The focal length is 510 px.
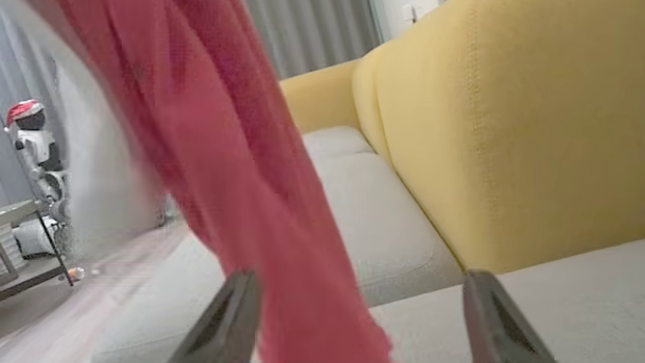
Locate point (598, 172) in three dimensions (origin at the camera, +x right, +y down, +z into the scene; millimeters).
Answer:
(328, -12, 594)

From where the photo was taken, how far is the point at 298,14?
3.814 meters

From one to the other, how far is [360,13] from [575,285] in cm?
360.7

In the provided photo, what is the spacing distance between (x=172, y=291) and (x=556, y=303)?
60.4 centimetres

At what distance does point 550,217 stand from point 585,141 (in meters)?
0.097

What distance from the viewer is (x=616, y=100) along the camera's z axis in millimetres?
577

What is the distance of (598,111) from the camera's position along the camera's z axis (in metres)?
0.581

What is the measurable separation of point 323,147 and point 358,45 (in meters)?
1.936

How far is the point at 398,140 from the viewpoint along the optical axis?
128.5 cm

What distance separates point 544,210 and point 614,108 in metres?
0.138

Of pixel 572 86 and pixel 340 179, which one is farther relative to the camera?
pixel 340 179

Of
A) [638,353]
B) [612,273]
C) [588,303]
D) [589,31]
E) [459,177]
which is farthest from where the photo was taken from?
[459,177]

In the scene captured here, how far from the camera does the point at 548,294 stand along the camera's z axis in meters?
0.430

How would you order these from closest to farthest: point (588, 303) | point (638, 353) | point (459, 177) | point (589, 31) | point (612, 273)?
point (638, 353), point (588, 303), point (612, 273), point (589, 31), point (459, 177)

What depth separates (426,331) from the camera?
0.423 m

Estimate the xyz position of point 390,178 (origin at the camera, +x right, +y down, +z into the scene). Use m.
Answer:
(0.172, -0.006, 1.293)

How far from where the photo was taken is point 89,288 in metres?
2.424

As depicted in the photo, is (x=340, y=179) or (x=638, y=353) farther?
(x=340, y=179)

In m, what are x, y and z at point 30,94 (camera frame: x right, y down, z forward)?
(-2.091, -0.616, 3.897)

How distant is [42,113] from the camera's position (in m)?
3.748

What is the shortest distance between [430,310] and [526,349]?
1.304 feet

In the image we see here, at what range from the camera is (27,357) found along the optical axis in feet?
5.769
